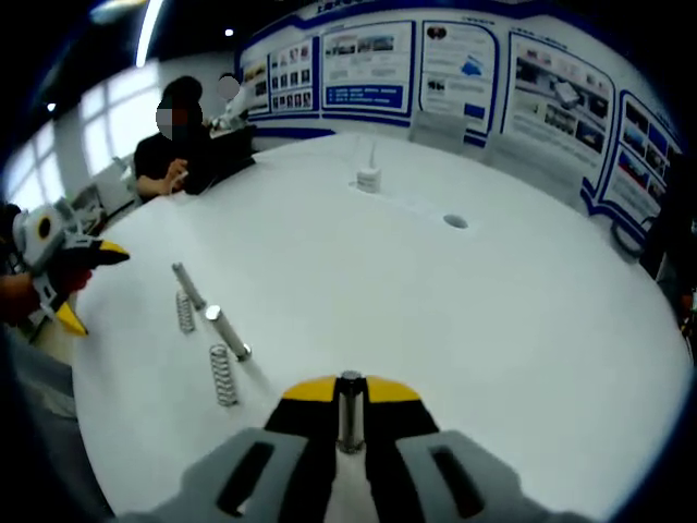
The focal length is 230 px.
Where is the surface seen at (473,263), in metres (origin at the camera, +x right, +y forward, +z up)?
(0.151, 0.260, 0.009)

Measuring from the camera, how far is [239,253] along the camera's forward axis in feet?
0.870

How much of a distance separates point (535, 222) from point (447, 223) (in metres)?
0.252

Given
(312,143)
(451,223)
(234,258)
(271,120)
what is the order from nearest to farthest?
(234,258) < (451,223) < (312,143) < (271,120)

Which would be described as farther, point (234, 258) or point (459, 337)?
point (234, 258)

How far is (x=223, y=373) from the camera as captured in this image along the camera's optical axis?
15.1cm

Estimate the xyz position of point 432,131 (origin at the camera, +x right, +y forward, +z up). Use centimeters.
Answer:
(62.5, 147.3, 108.0)

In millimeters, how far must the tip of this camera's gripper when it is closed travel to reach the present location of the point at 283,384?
66

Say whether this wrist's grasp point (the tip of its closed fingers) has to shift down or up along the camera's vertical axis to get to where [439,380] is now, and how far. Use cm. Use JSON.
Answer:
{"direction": "down", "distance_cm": 2.4}

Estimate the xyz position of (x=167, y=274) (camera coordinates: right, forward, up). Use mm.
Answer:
(-248, 234, -5)

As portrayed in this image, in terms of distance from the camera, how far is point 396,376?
159mm

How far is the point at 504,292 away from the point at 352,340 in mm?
183

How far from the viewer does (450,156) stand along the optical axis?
71.5cm

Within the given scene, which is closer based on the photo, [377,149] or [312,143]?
[377,149]

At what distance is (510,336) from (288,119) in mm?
3515

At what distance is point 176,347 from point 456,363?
0.830ft

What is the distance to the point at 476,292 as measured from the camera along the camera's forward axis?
8.80 inches

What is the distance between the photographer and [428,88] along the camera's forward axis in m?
1.433

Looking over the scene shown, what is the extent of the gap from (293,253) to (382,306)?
12.5cm

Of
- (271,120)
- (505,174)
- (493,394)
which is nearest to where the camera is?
(493,394)

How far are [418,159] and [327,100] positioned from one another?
2287 millimetres

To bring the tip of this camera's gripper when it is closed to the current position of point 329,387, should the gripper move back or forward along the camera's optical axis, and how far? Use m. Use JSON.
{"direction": "back", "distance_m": 0.030}

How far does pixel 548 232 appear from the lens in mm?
345

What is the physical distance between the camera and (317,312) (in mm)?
204

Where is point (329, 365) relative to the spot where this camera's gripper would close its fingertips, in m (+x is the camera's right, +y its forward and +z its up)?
(-0.022, 0.040, -0.011)

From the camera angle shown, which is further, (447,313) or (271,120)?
(271,120)

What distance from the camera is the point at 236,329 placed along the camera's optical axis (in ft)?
0.605
